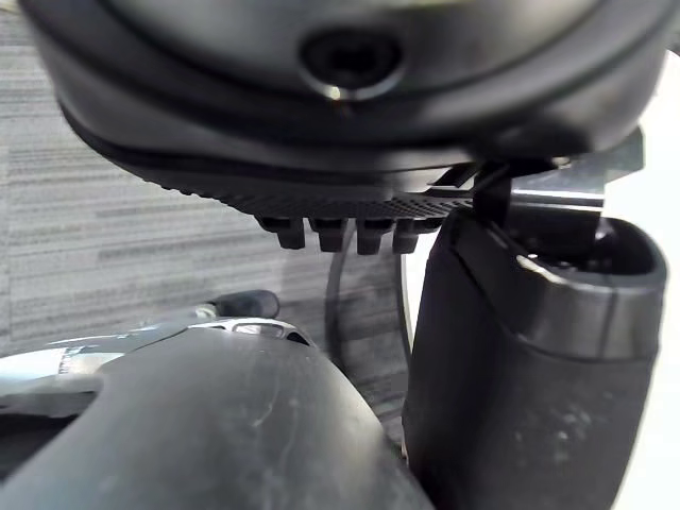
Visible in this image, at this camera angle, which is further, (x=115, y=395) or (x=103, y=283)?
(x=103, y=283)

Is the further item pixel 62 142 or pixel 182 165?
pixel 62 142

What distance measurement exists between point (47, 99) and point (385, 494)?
77.7cm

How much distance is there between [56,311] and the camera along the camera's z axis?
500 mm

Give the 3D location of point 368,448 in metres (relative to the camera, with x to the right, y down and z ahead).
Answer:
(0.003, 0.041, 0.074)

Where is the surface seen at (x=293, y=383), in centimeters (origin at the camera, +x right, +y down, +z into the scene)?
(-1.6, 3.0, 8.6)

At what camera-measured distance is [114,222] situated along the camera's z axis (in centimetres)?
53.4

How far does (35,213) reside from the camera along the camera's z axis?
506 millimetres

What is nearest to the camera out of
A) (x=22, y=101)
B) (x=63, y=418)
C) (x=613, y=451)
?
(x=613, y=451)

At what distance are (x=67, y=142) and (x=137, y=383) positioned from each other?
0.662m

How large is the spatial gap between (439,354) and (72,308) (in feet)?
2.109

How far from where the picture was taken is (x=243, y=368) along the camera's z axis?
0.087m

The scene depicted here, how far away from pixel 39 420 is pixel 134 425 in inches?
1.21

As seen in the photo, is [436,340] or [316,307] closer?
[436,340]

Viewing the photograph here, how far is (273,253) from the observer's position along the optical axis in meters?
0.597

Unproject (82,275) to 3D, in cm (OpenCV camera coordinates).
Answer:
(-44.0, 0.6, 51.4)

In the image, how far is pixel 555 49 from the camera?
4.0 cm

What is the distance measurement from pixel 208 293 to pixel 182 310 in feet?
0.164

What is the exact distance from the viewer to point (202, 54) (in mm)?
40

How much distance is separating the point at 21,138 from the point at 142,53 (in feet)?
2.384

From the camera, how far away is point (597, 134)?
0.162 feet

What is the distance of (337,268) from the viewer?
62.8 cm

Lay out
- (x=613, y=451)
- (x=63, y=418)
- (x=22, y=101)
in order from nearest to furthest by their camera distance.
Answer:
(x=613, y=451) → (x=63, y=418) → (x=22, y=101)
